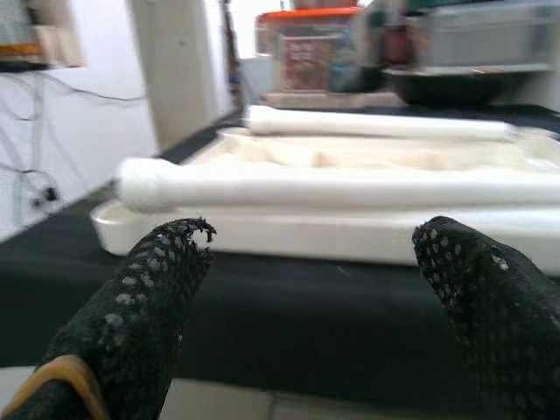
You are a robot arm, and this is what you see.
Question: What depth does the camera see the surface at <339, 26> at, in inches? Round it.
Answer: 43 inches

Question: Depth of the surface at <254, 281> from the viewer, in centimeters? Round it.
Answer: 26 centimeters

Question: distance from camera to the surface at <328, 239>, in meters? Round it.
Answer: 0.27 meters

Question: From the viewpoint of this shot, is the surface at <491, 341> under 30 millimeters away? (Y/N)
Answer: N

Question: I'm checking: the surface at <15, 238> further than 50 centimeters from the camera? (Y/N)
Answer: N

